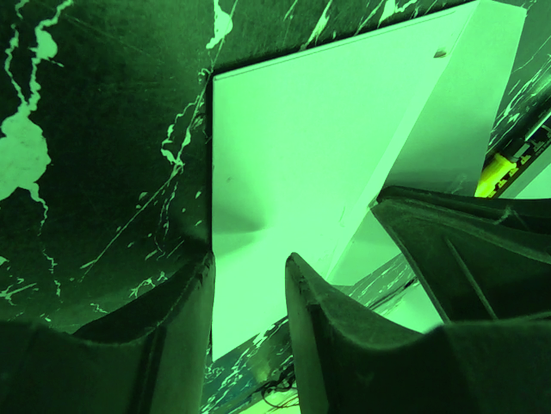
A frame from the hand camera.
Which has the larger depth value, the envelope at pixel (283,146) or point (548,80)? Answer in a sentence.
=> Between the envelope at pixel (283,146) and point (548,80), the greater distance from the camera belongs to point (548,80).
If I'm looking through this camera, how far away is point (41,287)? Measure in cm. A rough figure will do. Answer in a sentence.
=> Measured from the camera, point (41,287) is 10 centimeters away.
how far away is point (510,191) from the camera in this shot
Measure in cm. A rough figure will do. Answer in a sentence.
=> From where the picture was taken, point (510,191) is about 38 centimeters away.
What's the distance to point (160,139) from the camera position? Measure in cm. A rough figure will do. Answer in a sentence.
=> Judging by eye, point (160,139) is 9 centimeters from the camera.
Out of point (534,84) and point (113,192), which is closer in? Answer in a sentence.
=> When point (534,84) and point (113,192) are compared by distance to the camera, the closer is point (113,192).
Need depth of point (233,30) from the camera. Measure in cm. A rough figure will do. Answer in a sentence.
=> Point (233,30) has a depth from the camera of 8 centimeters.
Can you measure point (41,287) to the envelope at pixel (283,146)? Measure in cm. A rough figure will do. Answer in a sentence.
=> The distance from point (41,287) to the envelope at pixel (283,146) is 8 centimeters.
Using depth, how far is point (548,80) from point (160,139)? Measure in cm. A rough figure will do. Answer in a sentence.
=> The straight-line distance between point (548,80) and point (160,139) is 29 centimeters.
